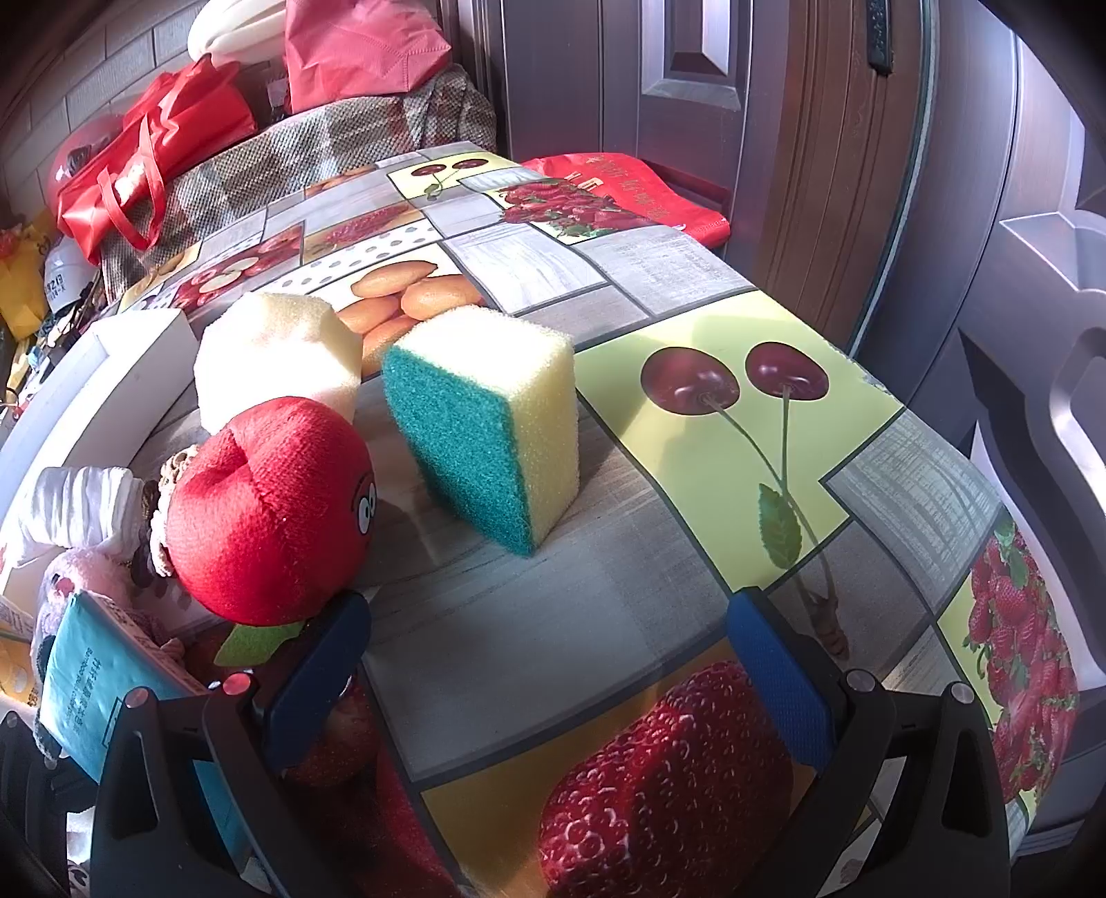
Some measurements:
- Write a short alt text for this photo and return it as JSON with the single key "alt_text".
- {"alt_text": "A gripper reaches over a fruit-patterned tablecloth holding a sponge, a red plush toy and other small items."}
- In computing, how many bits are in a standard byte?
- Eight bits
- Planning a pinch grasp: is the yellow-and-green sponge at [490, 427] narrower than the 0.1 metres finger gap?
- yes
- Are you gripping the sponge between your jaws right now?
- No, the sponge is standing on the table beyond my open jaws.
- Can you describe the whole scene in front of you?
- A table covered with a fruit-printed cloth stretches away from my gripper, with a green and yellow sponge, a pale foam-like block and a round red plush toy on it. More small items are crowded along the left side, including a blue packet. Red bags and a plaid cloth are behind the table, with dark paneled doors or walls at the back and right.
